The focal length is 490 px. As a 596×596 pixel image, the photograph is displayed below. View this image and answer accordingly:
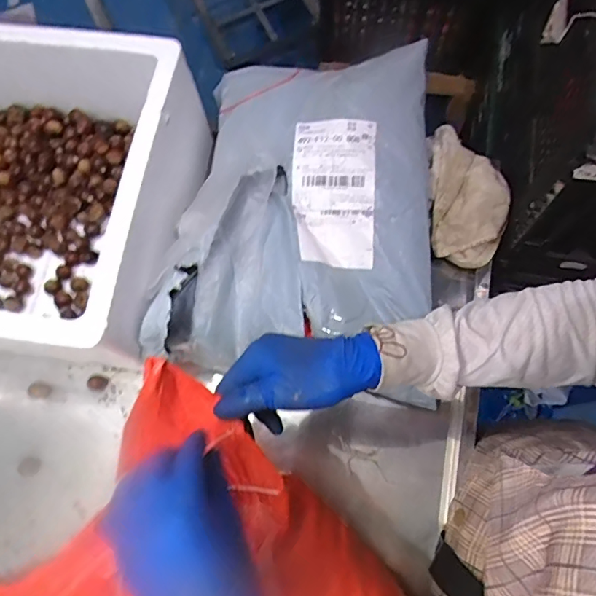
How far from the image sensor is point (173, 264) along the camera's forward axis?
0.540 meters

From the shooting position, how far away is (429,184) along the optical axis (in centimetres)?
62.3

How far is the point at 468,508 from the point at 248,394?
24.8 cm

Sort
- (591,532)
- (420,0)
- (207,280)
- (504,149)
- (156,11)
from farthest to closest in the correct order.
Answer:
(156,11) → (420,0) → (504,149) → (207,280) → (591,532)

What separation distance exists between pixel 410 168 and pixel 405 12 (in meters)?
0.823

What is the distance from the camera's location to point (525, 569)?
0.970ft

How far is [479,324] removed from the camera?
0.396 m

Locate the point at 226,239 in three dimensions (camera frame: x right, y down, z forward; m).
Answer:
(-0.079, -0.066, 0.546)

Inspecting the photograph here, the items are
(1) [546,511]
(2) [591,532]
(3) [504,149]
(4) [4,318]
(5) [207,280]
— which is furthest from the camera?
(3) [504,149]

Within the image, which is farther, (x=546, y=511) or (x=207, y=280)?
(x=207, y=280)

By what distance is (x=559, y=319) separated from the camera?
1.268 ft

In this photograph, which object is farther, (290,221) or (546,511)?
(290,221)

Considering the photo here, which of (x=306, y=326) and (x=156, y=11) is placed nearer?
(x=306, y=326)

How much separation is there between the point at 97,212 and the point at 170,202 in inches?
5.43

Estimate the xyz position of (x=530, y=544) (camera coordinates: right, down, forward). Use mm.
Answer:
(142, 150, 297)

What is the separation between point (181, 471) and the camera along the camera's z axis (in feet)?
1.122

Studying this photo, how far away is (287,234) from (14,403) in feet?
1.326

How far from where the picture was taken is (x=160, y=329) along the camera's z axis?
19.97 inches

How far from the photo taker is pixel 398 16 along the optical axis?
1.213 m

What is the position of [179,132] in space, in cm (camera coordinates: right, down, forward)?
(-13.7, -19.1, 56.4)

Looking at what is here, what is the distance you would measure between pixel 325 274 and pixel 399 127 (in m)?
0.197

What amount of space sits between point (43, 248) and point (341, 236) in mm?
394

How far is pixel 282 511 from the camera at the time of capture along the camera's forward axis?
404 mm
